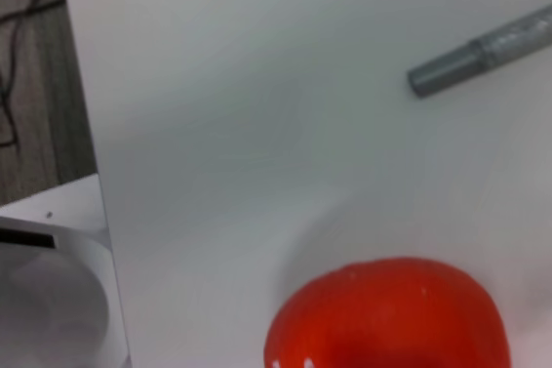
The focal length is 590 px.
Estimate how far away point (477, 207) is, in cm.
24.6
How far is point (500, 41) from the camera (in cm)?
25.3
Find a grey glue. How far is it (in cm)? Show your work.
Pixel: (526, 31)
Edges: (513, 20), (528, 54)
Size in the image = sqrt((528 - 513)^2 + (54 - 20)^2) = 37 px
Physical size: about 1.6 cm
Depth = focal length * physical size / size in the image = 590 * 1.6 / 37 = 25.5 cm
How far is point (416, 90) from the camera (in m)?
0.254
